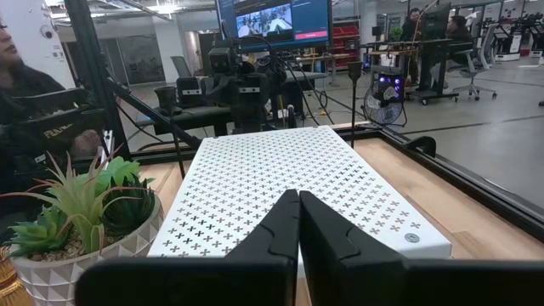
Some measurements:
Question: What advance is still needed to bring the fingertips level with the board at (299,174)?
Options: 18.4 cm | 5.3 cm | 2.8 cm | 9.9 cm
Answer: 18.4 cm

Question: lateral delta fingertips to the board at (299,174)
I need it in centimeters.
Answer: right 1.9 cm

